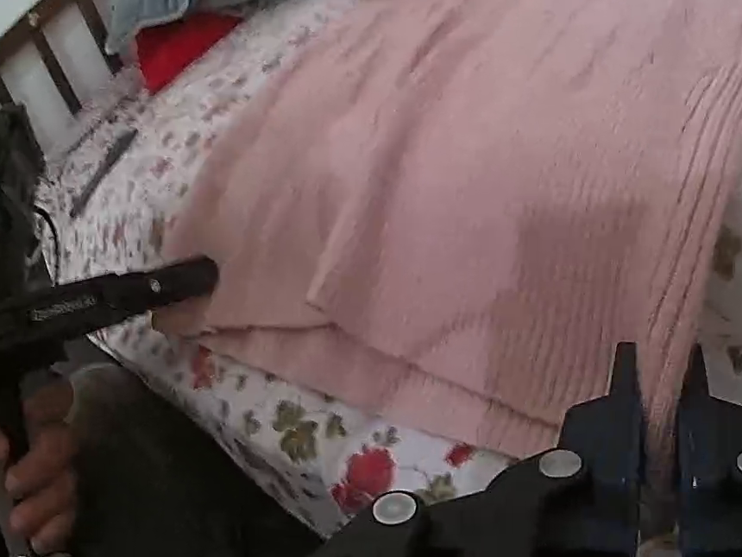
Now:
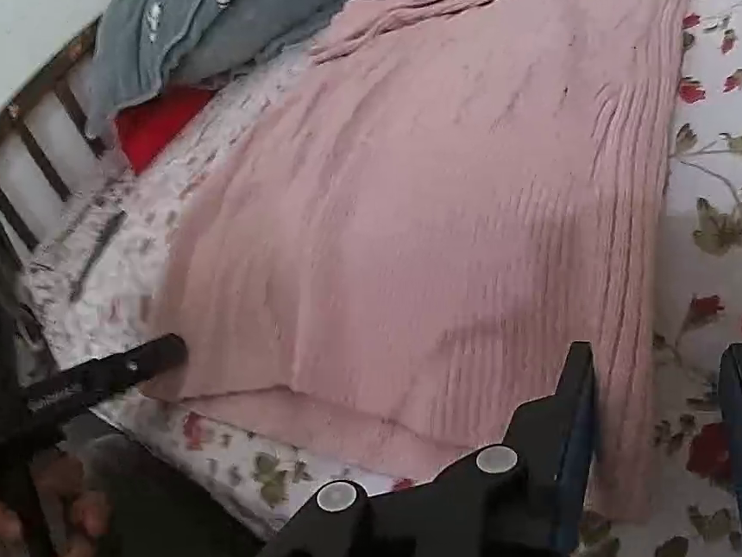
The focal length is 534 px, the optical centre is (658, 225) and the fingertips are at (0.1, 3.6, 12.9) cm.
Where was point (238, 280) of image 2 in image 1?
[275, 211]
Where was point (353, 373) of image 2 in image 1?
[397, 322]
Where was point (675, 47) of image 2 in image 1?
out of view
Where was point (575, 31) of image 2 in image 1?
out of view
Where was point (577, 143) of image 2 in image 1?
[669, 114]
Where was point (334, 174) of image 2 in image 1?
[392, 112]
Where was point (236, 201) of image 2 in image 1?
[277, 128]
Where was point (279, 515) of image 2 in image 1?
[303, 473]
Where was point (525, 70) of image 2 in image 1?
[611, 30]
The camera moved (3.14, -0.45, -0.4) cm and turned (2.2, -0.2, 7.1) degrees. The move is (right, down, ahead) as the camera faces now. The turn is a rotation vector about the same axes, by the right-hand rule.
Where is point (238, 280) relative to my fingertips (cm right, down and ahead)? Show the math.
Match in image 1: (275, 211)
Lens distortion: too large to triangulate
Depth: about 19.5 cm
Right of the camera: about -20.0 cm
Down from the camera: about 2.6 cm
From the fingertips = (right, down, depth) - fingertips = (-20.0, 2.6, 19.5) - (0.1, 3.6, 12.9) = (-20.1, -1.0, 6.6) cm
Would the fingertips close on that exact spot? no
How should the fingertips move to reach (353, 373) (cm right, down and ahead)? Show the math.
Match in image 1: (397, 322)
Lens distortion: too large to triangulate
Depth: about 15.2 cm
Right of the camera: about -10.2 cm
Down from the camera: about 4.9 cm
From the fingertips = (right, down, depth) - fingertips = (-10.2, 4.9, 15.2) - (0.1, 3.6, 12.9) = (-10.3, 1.3, 2.3) cm
Would the fingertips close on that exact spot? no
